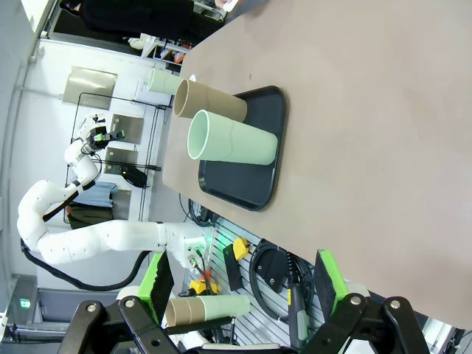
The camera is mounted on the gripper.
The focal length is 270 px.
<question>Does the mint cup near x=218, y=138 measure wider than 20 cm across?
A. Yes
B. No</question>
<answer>B.</answer>
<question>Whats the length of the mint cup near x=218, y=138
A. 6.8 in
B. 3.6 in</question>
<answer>A.</answer>
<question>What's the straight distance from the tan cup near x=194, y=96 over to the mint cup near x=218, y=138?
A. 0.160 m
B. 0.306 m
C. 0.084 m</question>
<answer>A.</answer>
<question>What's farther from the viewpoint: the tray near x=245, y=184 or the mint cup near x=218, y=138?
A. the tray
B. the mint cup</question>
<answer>A.</answer>
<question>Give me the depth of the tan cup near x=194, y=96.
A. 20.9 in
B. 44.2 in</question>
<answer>A.</answer>
